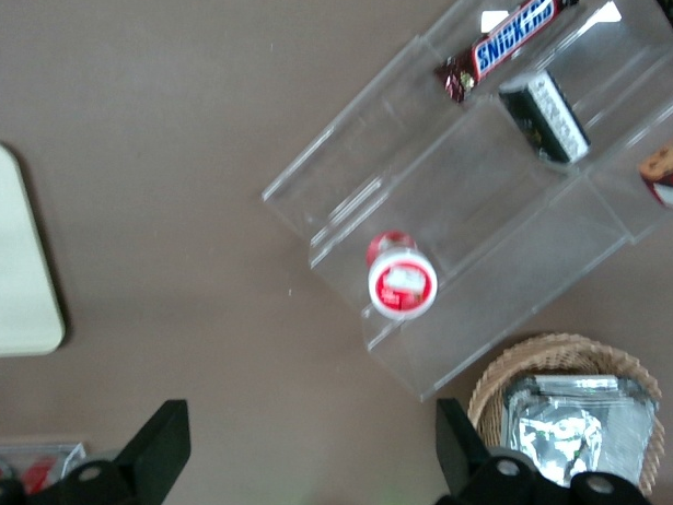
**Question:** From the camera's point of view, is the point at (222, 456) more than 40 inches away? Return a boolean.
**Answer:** false

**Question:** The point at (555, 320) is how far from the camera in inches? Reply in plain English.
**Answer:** It's roughly 20.7 inches from the lens.

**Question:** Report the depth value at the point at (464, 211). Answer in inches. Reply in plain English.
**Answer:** Somewhere near 19.0 inches.

